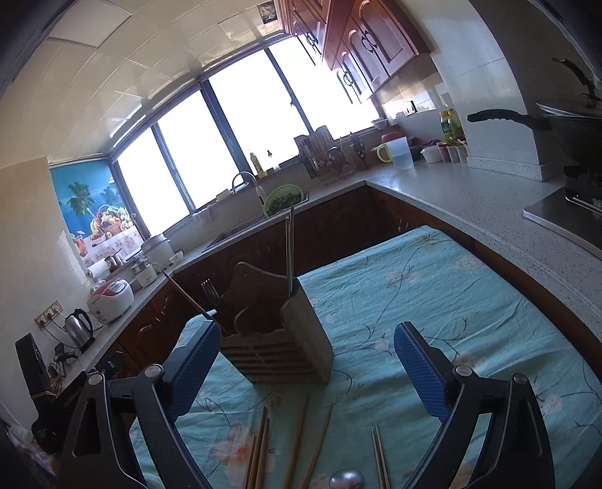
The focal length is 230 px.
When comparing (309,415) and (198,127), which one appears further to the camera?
(198,127)

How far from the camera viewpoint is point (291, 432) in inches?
8.75

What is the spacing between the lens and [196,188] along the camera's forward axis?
2.029 meters

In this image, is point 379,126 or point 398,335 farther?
point 379,126

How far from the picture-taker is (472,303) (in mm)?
265

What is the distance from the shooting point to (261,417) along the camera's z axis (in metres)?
0.256

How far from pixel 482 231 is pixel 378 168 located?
4.000 feet

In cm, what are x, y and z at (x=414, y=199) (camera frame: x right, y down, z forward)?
(31.0, -16.4, 59.4)

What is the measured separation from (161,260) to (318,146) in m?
1.546

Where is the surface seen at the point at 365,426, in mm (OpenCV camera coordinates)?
(65, 184, 197)

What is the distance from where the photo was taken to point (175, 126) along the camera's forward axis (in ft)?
5.756

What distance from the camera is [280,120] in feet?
5.997

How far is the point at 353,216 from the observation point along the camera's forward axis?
1342 mm

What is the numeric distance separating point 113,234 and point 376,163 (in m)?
2.415

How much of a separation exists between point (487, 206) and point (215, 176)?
2155mm

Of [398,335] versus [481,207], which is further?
[481,207]

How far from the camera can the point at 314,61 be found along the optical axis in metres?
1.408

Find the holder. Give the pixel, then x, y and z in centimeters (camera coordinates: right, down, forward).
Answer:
[278, 338], at (-3.0, 9.1, 24.7)
